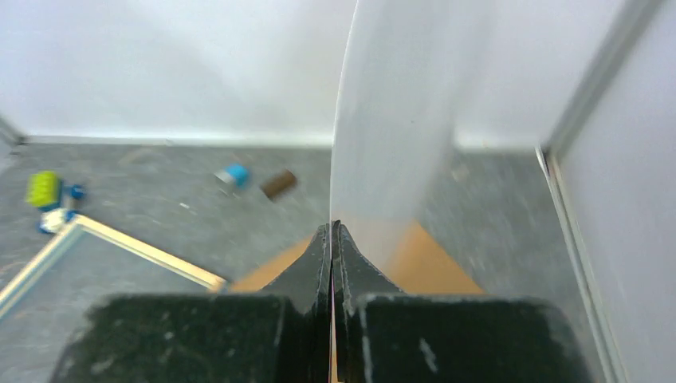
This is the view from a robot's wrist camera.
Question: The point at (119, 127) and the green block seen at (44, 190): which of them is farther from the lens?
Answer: The point at (119, 127).

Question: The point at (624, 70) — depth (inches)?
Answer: 18.0 inches.

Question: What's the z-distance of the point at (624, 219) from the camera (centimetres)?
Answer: 44.7 centimetres.

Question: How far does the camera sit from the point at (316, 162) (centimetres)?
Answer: 66.3 centimetres.

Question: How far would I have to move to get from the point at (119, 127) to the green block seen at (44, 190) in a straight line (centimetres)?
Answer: 20.1 centimetres.

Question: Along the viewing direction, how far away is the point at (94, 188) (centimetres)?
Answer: 69.0 centimetres.

